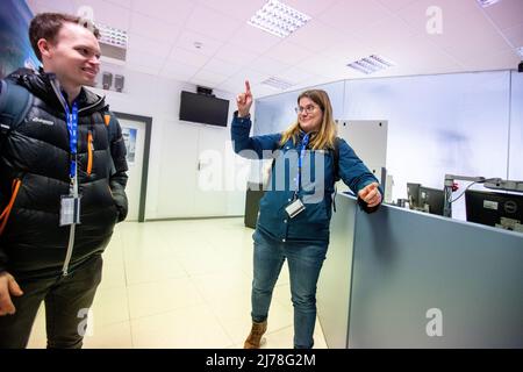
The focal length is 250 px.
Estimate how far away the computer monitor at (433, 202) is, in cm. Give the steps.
Edges: (432, 187), (432, 214)
Actual size ≈ 26.7 cm
Size in the image = 214 - 187 = 27 px
Distance = focal length × actual size / size in the image = 250 × 26.7 / 27 = 247.2 cm
